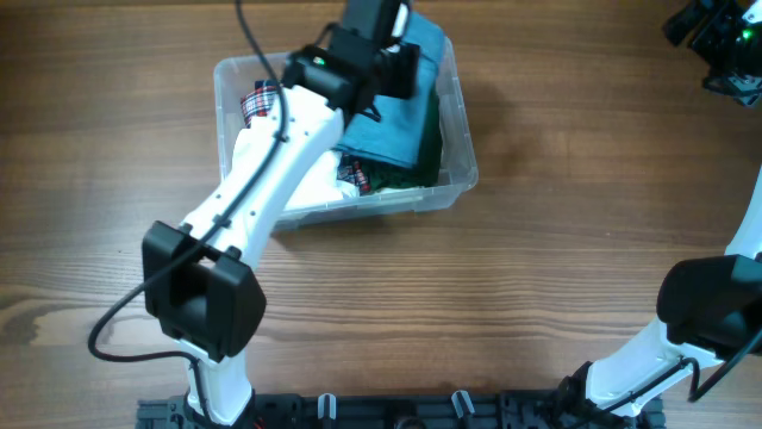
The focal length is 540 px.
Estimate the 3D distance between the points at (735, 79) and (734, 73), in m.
0.019
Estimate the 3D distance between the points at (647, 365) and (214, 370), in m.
0.447
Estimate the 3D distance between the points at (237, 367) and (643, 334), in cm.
44.8
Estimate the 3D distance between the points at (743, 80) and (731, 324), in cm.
31.7
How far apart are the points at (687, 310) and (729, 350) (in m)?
0.076
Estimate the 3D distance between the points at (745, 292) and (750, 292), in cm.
0.3
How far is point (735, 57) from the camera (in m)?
0.591
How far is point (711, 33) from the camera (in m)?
0.616
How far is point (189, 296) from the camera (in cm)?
48.2
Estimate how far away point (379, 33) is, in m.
0.574
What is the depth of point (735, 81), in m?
0.632
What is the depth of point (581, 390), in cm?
69.4
